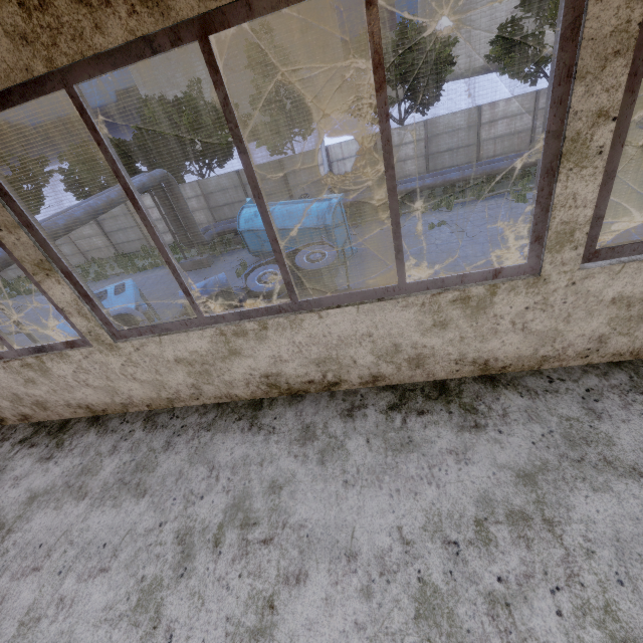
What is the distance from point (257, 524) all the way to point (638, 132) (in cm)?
2314

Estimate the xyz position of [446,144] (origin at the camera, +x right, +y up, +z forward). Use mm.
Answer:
(7337, 10402, 18859)

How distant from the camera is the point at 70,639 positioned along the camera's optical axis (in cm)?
172

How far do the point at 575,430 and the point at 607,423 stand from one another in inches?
7.4

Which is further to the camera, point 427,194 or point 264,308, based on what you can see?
point 427,194

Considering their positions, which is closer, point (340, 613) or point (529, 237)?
point (340, 613)

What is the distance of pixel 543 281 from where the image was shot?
6.30 ft

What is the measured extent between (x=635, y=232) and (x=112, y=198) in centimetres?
1928

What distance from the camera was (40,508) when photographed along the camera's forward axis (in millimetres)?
2426

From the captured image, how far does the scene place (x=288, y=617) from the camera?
1570 mm

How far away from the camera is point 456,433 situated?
2.11 meters

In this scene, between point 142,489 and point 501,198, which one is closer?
point 142,489

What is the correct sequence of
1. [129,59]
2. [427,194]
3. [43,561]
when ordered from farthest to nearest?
[427,194] → [43,561] → [129,59]

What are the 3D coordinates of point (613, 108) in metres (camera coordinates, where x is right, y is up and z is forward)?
(1.27, 0.93, 1.40)

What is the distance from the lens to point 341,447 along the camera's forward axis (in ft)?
7.30

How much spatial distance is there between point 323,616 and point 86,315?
7.89 ft

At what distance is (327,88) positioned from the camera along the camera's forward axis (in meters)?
78.2

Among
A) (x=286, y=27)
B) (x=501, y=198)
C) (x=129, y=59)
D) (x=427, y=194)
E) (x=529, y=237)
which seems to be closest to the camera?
(x=129, y=59)

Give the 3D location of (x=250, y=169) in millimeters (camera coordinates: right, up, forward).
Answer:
(-372, 798, 1687)

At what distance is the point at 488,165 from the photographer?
55.4 feet

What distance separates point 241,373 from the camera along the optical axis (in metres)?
2.61

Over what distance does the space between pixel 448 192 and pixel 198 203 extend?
53.2 ft

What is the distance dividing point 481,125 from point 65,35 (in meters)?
22.0
